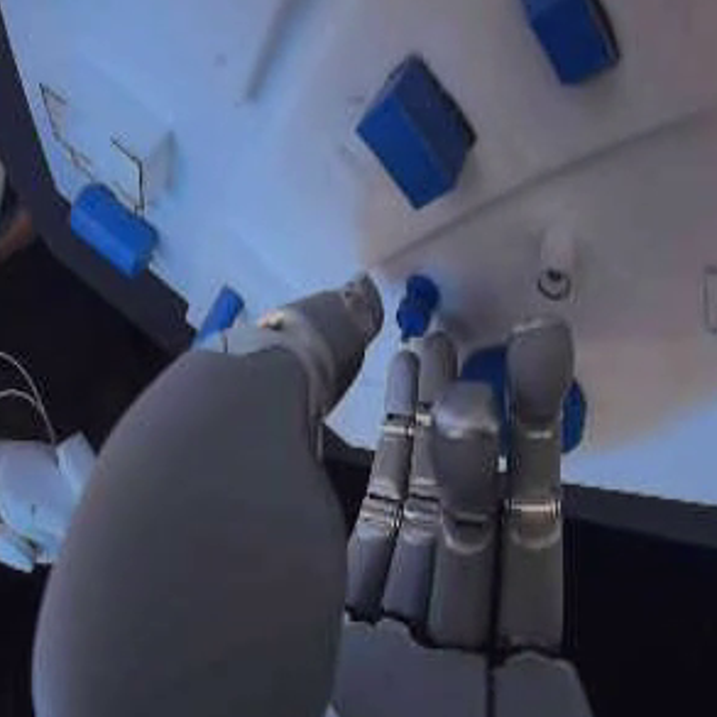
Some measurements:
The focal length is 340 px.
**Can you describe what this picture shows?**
A grey robotic hand reaches over a pale tabletop with several blue objects scattered on it.

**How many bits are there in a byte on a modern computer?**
There are eight bits in a byte.

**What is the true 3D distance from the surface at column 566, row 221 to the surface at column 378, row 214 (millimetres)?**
60 mm

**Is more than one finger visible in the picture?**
Yes, several are.

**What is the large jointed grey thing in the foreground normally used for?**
It is used for gripping and handling objects.

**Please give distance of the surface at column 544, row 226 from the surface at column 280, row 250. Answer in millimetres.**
117 mm

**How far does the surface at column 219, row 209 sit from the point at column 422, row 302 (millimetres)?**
107 mm

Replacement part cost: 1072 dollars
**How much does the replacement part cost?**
The replacement part costs 1072 dollars.

